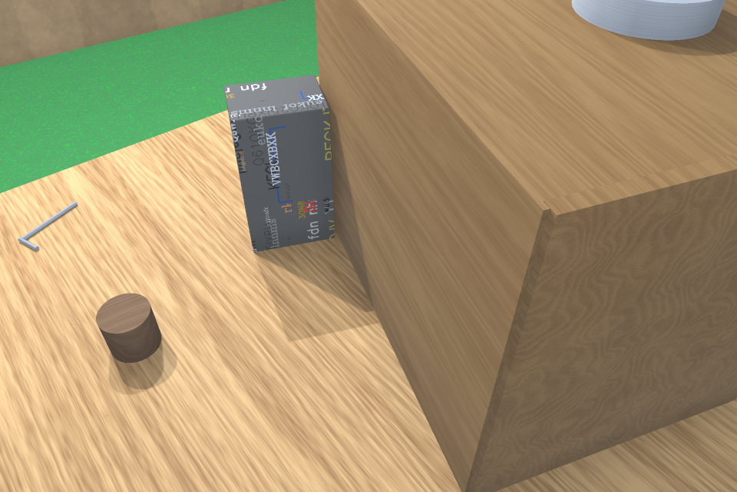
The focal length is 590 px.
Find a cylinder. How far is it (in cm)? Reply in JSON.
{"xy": [129, 327], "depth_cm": 52.7}
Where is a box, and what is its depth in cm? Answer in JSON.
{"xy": [283, 160], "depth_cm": 58.8}
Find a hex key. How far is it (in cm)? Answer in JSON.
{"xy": [44, 225], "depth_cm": 68.5}
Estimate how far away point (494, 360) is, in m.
0.351
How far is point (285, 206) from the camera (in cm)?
62.7
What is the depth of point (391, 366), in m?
0.553
